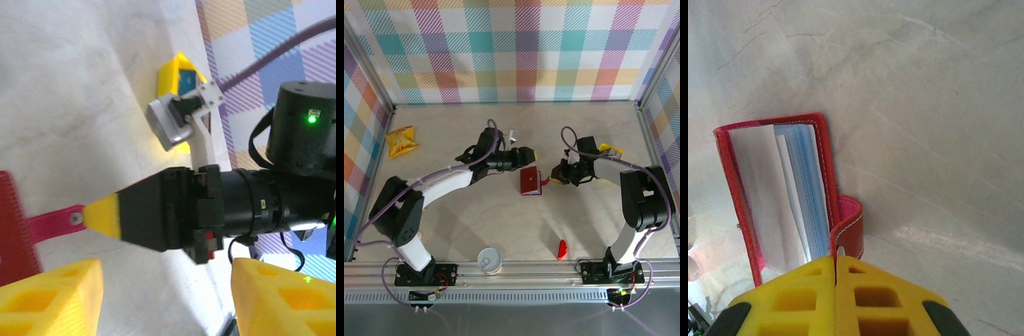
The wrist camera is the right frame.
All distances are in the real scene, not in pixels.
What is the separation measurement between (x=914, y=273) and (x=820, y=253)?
48mm

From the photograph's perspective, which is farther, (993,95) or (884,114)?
(884,114)

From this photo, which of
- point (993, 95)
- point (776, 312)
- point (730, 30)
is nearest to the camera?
point (776, 312)

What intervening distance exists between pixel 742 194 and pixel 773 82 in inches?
2.57

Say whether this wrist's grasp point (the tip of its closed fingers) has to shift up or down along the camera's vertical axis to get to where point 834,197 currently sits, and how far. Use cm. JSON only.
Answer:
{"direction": "up", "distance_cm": 2.1}

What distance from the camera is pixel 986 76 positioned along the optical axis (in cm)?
8.2

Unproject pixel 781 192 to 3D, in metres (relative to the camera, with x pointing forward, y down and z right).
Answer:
(0.135, 0.012, -0.037)

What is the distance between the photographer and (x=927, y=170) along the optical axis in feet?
0.34

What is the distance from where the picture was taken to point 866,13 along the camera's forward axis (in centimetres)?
10.0

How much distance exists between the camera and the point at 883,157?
11.4 centimetres

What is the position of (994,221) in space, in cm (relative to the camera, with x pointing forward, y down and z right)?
(9.3, 1.7, 4.5)

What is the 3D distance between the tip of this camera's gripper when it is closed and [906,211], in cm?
3.9

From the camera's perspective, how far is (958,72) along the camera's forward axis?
87 mm

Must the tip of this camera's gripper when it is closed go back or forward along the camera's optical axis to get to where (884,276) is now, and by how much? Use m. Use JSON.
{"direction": "back", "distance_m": 0.017}

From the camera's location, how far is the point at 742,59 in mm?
160

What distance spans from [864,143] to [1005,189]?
5.4 cm

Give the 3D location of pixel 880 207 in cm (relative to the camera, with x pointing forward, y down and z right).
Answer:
(12.3, 1.7, 1.1)

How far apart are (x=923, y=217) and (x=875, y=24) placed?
0.07 metres

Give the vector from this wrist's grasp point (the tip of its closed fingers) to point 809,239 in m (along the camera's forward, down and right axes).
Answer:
(0.042, 0.000, -0.016)

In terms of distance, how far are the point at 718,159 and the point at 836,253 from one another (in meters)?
0.18

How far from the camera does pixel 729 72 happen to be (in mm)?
173

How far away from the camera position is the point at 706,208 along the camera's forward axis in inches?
11.22

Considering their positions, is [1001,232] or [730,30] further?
[730,30]

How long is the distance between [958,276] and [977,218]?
1.04 inches

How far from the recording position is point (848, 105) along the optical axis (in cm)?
11.8

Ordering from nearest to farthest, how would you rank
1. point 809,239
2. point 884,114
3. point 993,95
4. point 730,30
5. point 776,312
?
point 776,312 < point 993,95 < point 884,114 < point 809,239 < point 730,30

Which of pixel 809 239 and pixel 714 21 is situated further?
pixel 714 21
